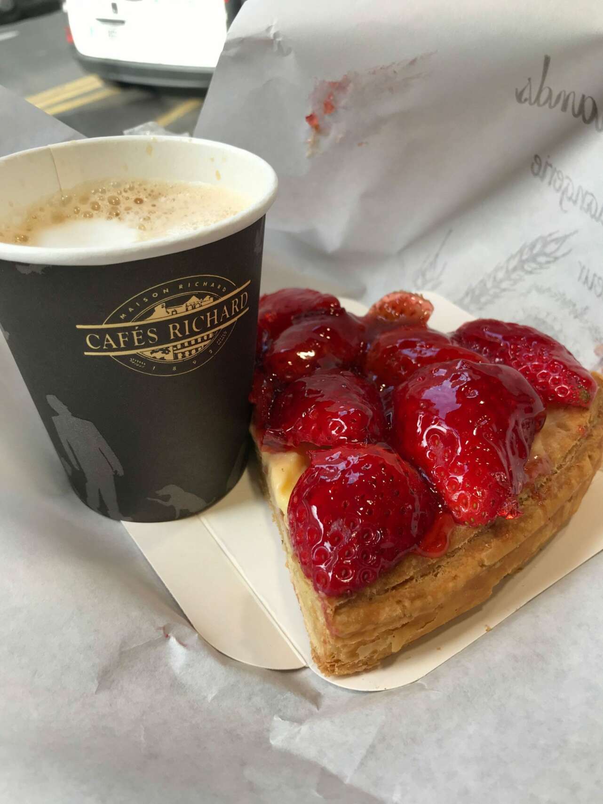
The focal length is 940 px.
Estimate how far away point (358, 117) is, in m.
0.274
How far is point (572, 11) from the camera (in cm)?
23.8
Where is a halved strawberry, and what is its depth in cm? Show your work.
Pixel: (469, 434)
Edge pixels: (440, 363), (509, 518)
Size in the image = √((509 − 440)² + (518 − 363)²) = 170 px
Real size ≈ 3.5 cm
Depth = focal length × real size ÷ size in the image = 940 × 3.5 ÷ 170 = 19.4 cm
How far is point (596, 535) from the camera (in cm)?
21.6
